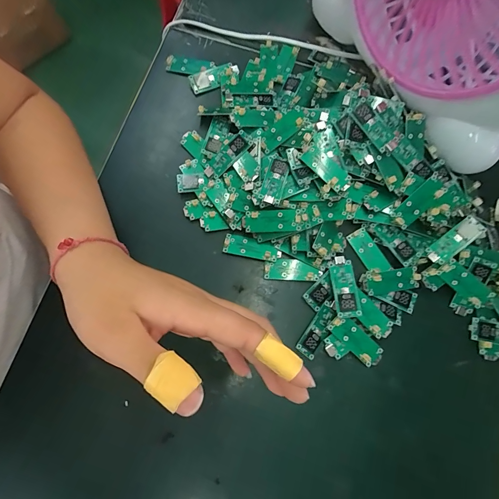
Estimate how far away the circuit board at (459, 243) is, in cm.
27.3
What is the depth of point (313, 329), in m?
0.26
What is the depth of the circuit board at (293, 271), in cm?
27.9
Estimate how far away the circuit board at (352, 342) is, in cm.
26.0
